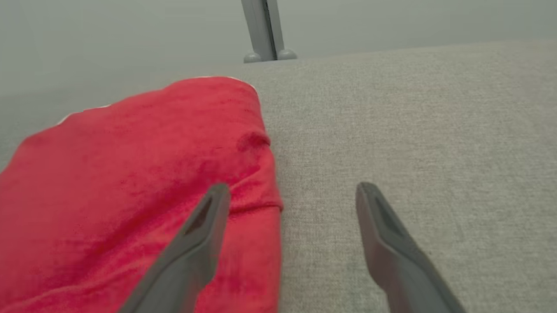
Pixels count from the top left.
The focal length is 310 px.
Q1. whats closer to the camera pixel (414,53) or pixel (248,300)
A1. Pixel (248,300), I think.

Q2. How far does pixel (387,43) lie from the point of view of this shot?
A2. Its depth is about 567 millimetres.

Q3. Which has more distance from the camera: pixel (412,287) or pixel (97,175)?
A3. Pixel (97,175), by depth.

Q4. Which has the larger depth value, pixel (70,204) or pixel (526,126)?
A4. Pixel (526,126), I'd say.

